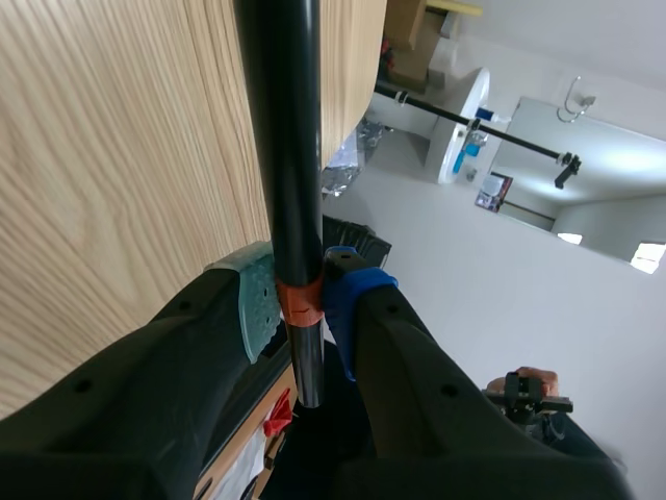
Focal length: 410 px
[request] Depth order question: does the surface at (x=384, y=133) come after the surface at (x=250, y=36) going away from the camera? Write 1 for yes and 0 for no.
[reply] 1
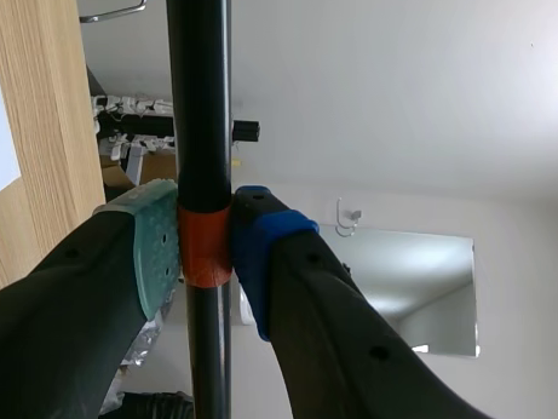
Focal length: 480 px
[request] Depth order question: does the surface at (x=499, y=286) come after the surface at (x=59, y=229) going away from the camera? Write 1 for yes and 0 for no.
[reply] 1
